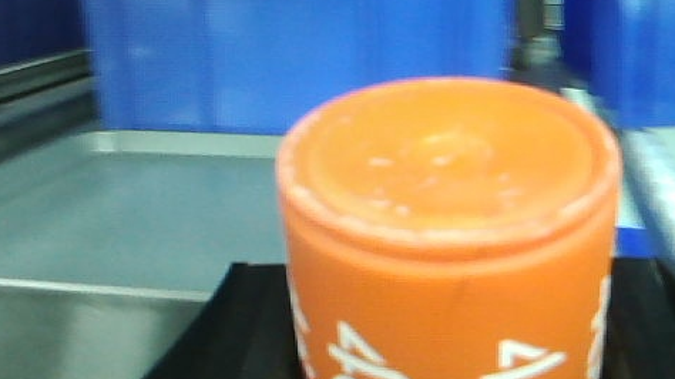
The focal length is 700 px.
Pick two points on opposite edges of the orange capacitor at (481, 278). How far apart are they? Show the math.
Real span ~ 3.9 cm
Edges: (288, 278), (608, 278)
Apparent span = 608 - 288 = 320 px
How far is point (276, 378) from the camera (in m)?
0.08
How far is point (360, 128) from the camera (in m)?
0.09
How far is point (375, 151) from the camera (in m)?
0.09
